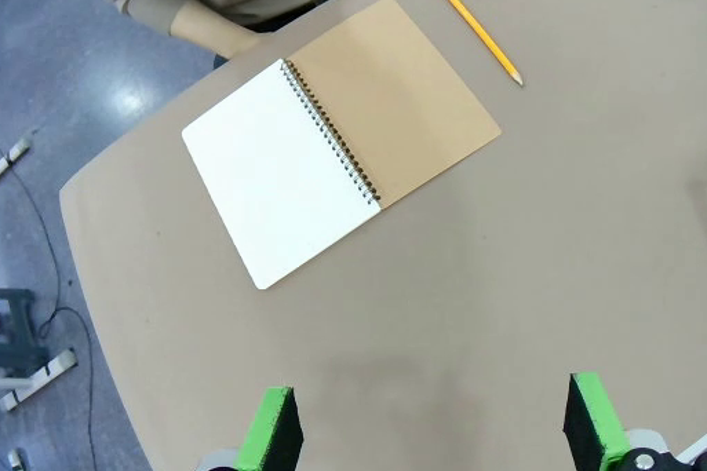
Input: Range to the notebook?
A: 94 cm
B: 49 cm
Output: B
Input: Does the notebook have a width larger than 64 cm?
A: Yes
B: No
Output: B
